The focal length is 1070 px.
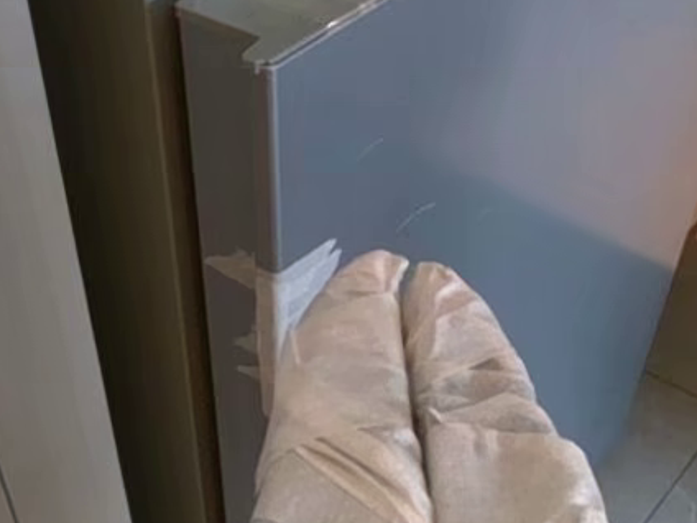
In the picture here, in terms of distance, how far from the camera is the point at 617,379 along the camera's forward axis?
1082 millimetres

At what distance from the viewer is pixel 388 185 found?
0.499m

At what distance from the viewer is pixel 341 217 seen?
0.477m

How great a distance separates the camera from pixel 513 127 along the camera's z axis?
59.0 cm

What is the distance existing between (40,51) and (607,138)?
40.9 centimetres

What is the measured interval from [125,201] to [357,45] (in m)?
0.132

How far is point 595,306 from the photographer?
89.7cm

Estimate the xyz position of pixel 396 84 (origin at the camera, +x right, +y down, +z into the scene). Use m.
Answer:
(0.019, -0.075, 0.469)

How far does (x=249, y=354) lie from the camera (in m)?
0.504

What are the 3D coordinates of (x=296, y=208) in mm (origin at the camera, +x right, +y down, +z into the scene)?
(-22, -22, 442)

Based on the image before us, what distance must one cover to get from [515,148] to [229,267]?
0.669 feet

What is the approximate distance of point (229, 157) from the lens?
1.425 feet

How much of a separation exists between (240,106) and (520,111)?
0.224 metres

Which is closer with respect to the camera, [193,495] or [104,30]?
[104,30]

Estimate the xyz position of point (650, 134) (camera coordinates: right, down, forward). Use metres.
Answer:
(0.217, -0.092, 0.802)

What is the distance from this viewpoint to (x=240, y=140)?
1.381 feet

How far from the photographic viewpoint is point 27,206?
0.440 m

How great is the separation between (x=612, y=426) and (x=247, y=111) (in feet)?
2.818

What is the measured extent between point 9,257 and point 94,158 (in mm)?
63
